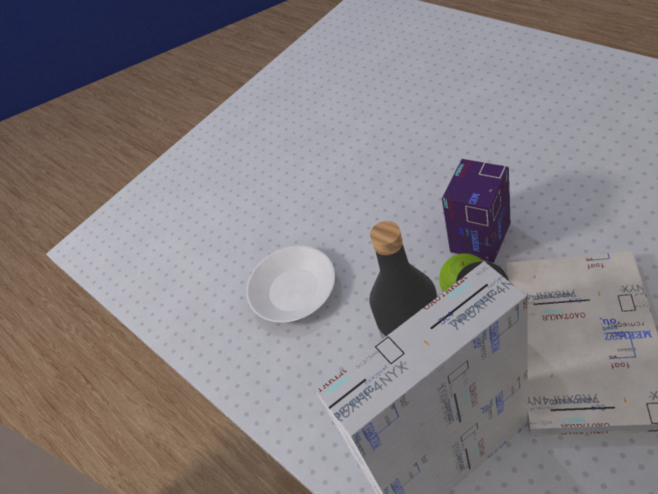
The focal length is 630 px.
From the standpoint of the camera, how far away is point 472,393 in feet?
2.00

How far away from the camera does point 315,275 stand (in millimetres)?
988

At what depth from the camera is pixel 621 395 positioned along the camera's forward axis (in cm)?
74.4

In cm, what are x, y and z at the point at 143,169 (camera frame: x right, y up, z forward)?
(-77.9, 32.6, 264.6)

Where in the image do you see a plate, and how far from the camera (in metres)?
(290, 284), 0.990 metres

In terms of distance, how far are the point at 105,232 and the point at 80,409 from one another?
103.3cm

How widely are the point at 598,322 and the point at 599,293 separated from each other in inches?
1.74

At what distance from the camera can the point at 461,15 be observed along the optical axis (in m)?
1.32

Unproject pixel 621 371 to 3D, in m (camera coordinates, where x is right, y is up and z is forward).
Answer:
(0.353, -0.151, 0.761)

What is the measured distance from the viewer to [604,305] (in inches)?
32.27

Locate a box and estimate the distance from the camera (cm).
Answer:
(437, 389), 55.7 cm

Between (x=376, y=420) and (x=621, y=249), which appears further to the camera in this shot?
(x=621, y=249)

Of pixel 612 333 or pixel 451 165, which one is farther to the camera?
pixel 451 165

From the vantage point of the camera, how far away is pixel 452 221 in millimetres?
893

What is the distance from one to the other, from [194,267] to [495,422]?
0.57 metres

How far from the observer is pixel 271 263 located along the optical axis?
3.312ft

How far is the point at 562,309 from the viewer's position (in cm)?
83.0

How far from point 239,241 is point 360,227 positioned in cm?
21.1

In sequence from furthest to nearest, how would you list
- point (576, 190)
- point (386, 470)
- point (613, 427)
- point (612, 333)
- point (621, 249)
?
point (576, 190)
point (621, 249)
point (612, 333)
point (613, 427)
point (386, 470)
